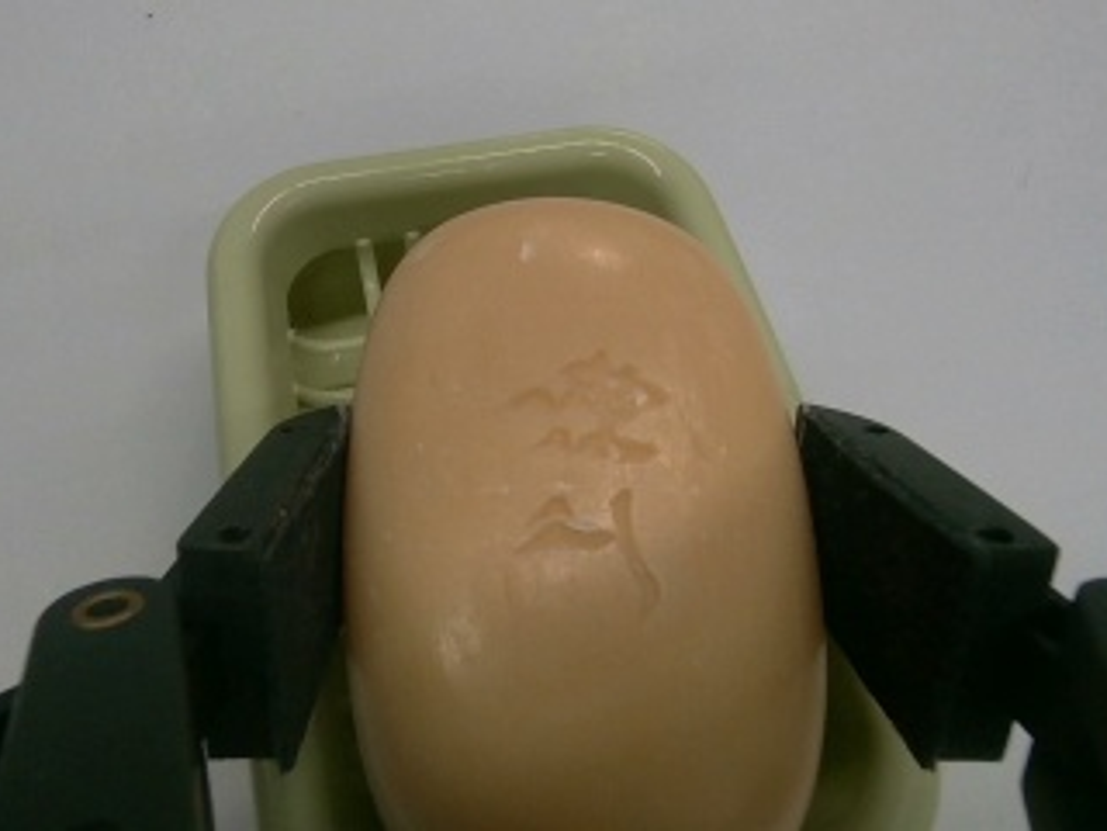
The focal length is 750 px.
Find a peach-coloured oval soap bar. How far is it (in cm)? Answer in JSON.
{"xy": [589, 638], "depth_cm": 7.0}
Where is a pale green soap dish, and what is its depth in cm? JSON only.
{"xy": [319, 233], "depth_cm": 12.8}
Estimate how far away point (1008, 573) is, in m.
0.064
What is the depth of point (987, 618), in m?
0.065
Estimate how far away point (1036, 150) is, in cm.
17.7
